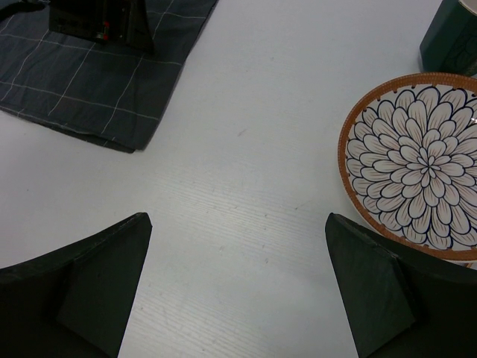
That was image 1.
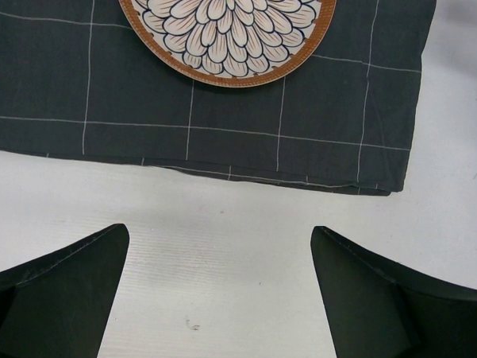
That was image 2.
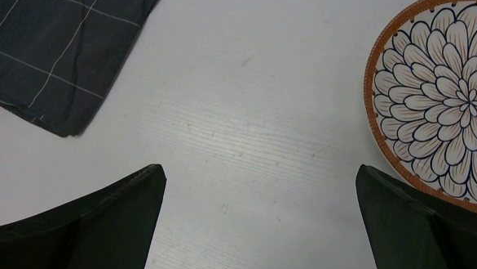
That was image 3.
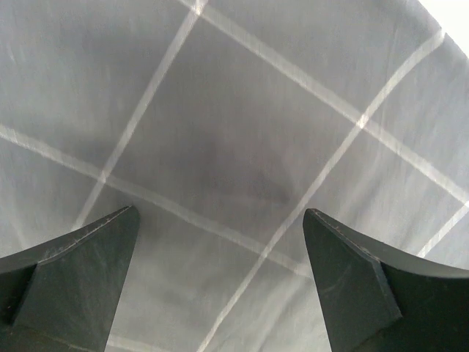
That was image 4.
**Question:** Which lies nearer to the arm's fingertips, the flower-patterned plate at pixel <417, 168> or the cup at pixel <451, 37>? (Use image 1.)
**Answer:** The flower-patterned plate

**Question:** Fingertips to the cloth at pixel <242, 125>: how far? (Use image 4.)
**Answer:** 5cm

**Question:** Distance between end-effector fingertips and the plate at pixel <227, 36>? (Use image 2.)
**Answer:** 23cm

